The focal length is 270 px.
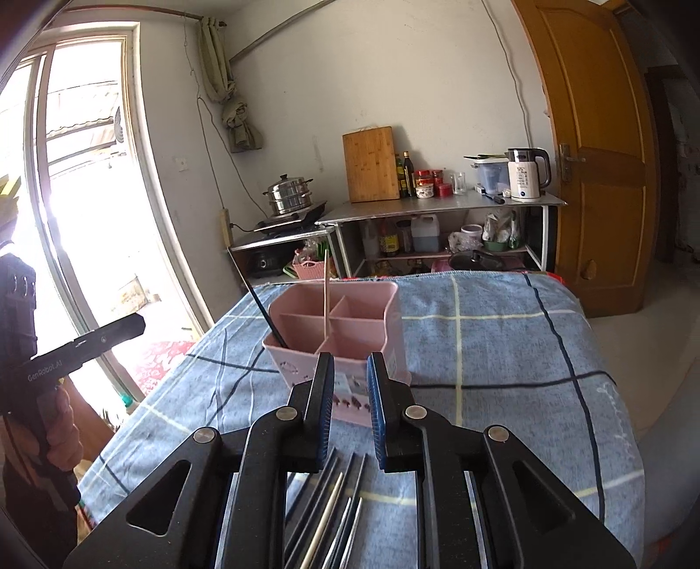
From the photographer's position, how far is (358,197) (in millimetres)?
1546

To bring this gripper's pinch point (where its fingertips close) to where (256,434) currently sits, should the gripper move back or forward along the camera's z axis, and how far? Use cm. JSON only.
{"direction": "back", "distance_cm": 6.4}

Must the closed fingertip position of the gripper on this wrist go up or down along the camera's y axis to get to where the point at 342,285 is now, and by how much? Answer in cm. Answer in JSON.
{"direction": "up", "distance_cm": 4.7}

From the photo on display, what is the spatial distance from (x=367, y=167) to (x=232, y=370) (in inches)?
54.09

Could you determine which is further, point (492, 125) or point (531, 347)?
point (492, 125)

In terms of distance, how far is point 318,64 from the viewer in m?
1.22

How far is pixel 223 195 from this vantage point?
4.766 feet

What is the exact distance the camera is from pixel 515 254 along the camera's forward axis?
1.29 metres

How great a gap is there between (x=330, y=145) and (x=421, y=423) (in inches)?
67.58

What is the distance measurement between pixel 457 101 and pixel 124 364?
3.27 m

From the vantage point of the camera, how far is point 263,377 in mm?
398

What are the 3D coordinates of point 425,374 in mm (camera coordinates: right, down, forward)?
(104, 107, 339)

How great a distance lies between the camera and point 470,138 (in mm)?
1221

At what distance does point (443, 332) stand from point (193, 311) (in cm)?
144.7

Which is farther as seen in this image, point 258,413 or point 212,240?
point 212,240

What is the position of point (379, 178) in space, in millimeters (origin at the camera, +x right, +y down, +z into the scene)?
(182, -664, 1442)

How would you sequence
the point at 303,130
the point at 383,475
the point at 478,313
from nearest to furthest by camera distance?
the point at 383,475 → the point at 478,313 → the point at 303,130

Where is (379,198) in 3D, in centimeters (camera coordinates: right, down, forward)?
(17.9, -55.8, 149.2)

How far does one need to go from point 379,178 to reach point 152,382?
81.09 inches

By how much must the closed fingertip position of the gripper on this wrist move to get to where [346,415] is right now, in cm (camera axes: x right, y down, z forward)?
(-0.4, 10.9, 17.2)

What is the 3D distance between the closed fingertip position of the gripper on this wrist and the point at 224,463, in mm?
79

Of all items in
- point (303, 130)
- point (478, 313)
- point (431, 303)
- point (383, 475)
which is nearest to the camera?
point (383, 475)

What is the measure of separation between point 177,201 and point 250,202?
57.2cm

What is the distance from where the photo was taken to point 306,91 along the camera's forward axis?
52.54 inches

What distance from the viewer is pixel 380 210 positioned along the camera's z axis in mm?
1241

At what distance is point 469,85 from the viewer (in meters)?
1.05

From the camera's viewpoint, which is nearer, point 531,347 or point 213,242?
point 531,347
